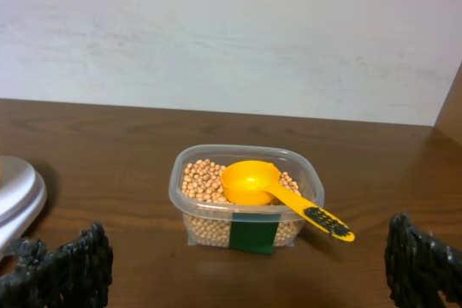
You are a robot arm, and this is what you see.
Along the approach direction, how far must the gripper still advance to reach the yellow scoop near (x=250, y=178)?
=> 19.9 cm
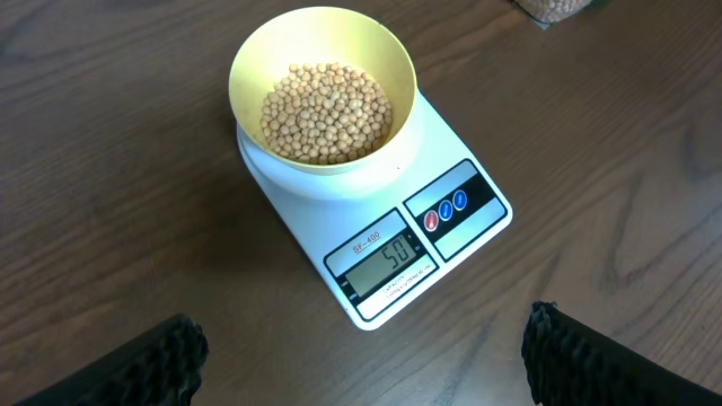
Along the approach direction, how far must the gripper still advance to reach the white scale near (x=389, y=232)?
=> 16.3 cm
